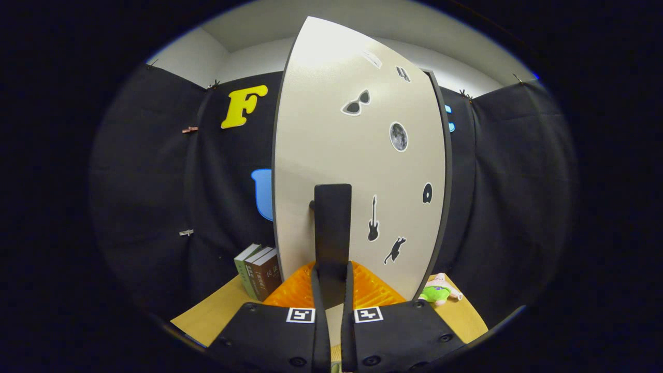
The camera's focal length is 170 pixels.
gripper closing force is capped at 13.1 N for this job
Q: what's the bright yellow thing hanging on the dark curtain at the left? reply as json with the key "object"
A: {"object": "letter f"}
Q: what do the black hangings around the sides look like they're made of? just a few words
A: some kind of fabric
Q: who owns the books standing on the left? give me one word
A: unknown
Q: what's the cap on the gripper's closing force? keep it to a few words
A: 13.1 N
Q: does the spot at pixel (461, 234) exceed 42 cm in distance from the camera
A: Yep.
